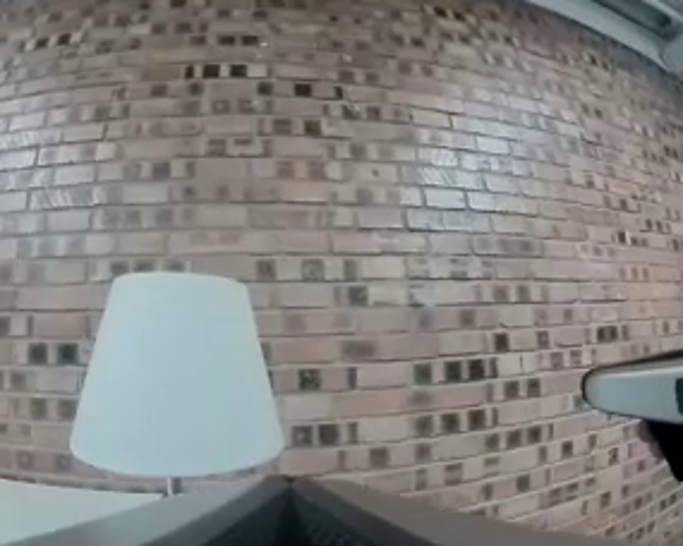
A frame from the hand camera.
The spot at pixel (451, 434) is how far from the camera? (in centimeters)
Around 78.7 centimeters.
Distance from camera to the spot at pixel (113, 176): does it exceed 50 centimeters? Answer yes or no.
yes
How do the spot at pixel (418, 434) and the spot at pixel (279, 13) compare, which is closer to the camera?
The spot at pixel (418, 434).
Is the spot at pixel (569, 58) nearer the camera than the spot at pixel (37, 41) is? Answer yes or no.
no
Give the depth of the spot at pixel (547, 465) relative to the camera. (in centimeters)
I'd say 83.3 centimeters.
What is the Euclidean distance between the spot at pixel (113, 176) and the spot at pixel (569, 58)? (in centimeters)
~164.2 centimeters
What's the 3D distance the spot at pixel (37, 41) to the spot at pixel (418, 434)? (in centimeters)
roughly 150.9 centimeters
